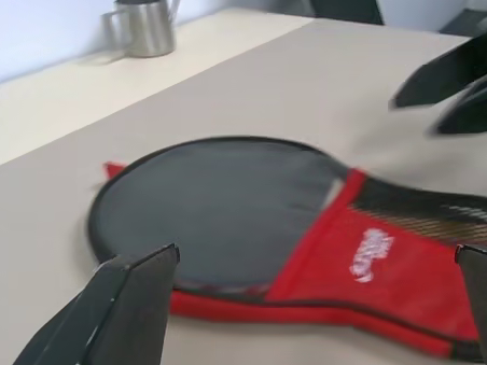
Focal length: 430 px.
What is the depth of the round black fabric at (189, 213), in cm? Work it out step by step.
Real size ≈ 15.9 cm
Edge pixels: (91, 213), (319, 213)
Size in pixels = 319 − 91 = 228 px
Depth = focal length × real size ÷ size in pixels = 430 × 15.9 ÷ 228 = 30.0 cm
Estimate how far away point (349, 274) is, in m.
0.236
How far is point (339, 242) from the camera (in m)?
0.258
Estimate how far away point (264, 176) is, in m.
0.330
